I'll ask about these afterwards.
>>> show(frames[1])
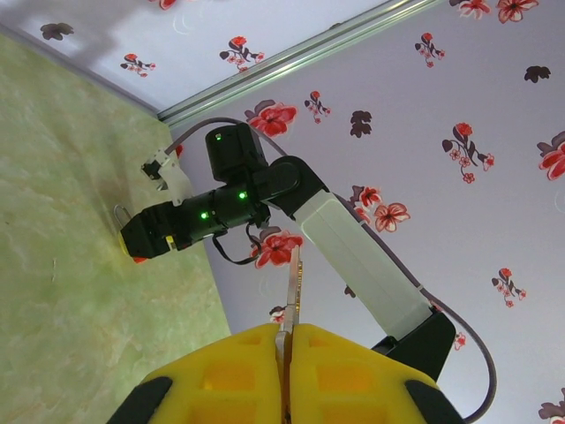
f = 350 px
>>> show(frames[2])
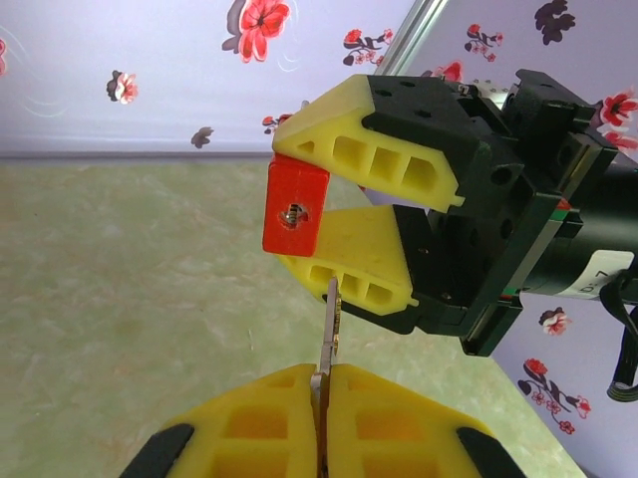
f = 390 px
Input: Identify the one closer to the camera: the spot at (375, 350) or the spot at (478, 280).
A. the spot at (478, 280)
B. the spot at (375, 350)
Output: A
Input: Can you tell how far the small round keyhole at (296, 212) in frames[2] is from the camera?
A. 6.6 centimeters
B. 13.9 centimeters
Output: B
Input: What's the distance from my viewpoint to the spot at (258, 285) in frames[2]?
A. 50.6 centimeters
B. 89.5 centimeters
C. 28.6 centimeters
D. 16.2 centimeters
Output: A
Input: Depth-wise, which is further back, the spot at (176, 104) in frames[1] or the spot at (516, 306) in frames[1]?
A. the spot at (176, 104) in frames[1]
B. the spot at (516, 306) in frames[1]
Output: A
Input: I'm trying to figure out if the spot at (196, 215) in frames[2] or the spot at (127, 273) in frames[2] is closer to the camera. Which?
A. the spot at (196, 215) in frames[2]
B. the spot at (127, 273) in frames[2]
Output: B
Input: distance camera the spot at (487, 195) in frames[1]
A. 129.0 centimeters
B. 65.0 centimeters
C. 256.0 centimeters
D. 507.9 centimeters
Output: B
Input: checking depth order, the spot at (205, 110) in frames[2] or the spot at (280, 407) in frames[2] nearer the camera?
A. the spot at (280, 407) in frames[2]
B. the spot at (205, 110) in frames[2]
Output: A
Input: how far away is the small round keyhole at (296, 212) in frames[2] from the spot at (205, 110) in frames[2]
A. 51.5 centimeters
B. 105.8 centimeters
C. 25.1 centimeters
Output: A
